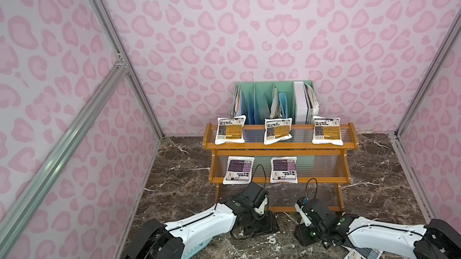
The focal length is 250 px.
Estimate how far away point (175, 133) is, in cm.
127.7
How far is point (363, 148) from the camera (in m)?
1.18
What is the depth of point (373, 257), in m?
0.85
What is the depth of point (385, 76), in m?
1.04
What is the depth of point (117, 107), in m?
0.95
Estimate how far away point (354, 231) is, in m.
0.61
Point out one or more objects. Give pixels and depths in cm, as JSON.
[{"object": "green file organizer", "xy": [297, 100], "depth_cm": 97.6}]
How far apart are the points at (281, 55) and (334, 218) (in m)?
0.65
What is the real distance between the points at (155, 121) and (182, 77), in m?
0.28
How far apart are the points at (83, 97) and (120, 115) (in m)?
0.20
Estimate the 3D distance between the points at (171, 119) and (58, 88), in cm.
53.8
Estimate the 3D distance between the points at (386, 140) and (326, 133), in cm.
56.5
